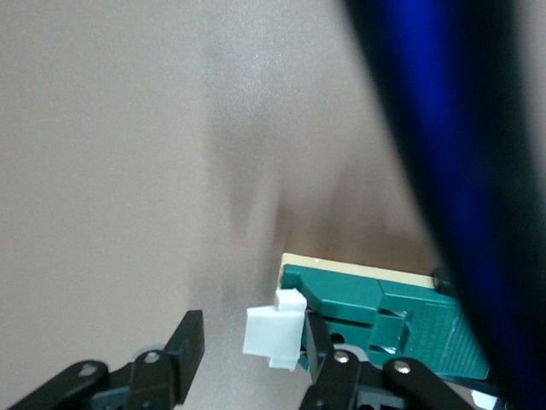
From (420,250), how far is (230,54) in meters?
0.151

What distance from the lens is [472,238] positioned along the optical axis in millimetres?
186

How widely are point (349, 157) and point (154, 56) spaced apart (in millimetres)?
118

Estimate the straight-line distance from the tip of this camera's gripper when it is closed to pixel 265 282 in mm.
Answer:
39

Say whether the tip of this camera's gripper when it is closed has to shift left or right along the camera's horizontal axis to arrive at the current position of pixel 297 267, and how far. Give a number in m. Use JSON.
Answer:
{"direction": "right", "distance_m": 0.023}

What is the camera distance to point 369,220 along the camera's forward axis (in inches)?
7.41

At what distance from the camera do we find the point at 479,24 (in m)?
0.162

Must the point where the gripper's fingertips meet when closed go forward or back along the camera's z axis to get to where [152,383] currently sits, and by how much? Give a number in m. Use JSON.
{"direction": "back", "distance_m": 0.068}

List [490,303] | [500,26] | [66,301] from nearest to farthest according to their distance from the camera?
1. [500,26]
2. [490,303]
3. [66,301]

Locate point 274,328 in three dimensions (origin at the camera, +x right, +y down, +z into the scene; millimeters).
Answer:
(0, 54, 146)

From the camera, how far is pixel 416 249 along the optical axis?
7.47 inches

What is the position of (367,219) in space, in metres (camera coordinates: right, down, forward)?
(0.053, 0.008, 0.188)

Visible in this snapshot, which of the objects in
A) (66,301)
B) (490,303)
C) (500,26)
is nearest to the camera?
(500,26)

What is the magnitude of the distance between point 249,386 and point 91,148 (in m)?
0.179

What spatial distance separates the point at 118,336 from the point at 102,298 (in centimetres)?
2.8

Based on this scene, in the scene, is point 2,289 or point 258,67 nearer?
point 258,67

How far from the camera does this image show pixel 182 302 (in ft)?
0.678

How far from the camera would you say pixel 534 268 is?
0.187m

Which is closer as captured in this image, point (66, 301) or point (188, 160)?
point (188, 160)

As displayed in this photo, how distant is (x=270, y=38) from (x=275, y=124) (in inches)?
1.72

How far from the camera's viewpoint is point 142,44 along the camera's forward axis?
0.175 meters

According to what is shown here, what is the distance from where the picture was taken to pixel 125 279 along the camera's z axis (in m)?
0.206

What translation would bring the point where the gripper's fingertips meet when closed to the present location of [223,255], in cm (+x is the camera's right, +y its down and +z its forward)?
(-2.0, -3.0, 3.4)

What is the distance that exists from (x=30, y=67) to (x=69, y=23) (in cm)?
3.4

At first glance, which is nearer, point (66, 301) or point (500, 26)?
point (500, 26)

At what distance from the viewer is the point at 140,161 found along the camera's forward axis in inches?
7.46

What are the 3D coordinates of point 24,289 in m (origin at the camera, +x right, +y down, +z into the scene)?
(-0.163, 0.054, 0.213)
